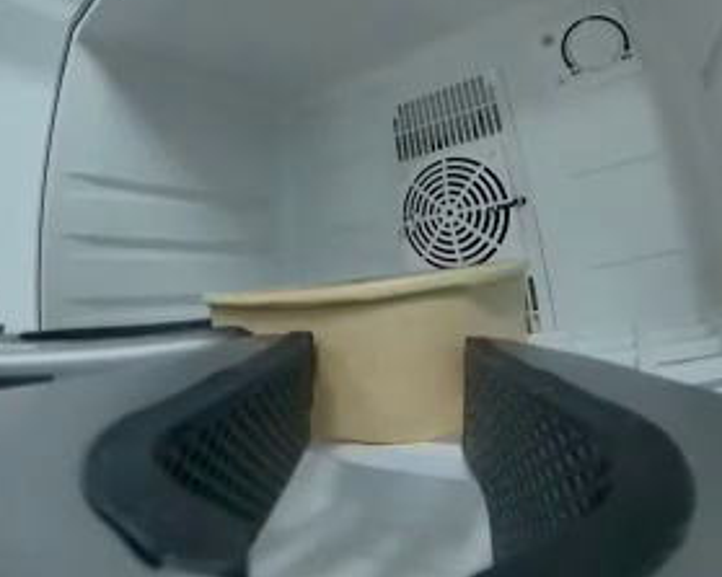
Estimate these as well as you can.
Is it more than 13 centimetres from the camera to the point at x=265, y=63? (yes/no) yes
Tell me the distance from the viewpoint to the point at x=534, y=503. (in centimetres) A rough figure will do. 9 centimetres
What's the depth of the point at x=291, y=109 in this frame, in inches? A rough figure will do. 14 inches
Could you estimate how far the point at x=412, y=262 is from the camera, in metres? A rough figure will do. 0.30 metres
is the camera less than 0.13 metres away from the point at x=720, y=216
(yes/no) no
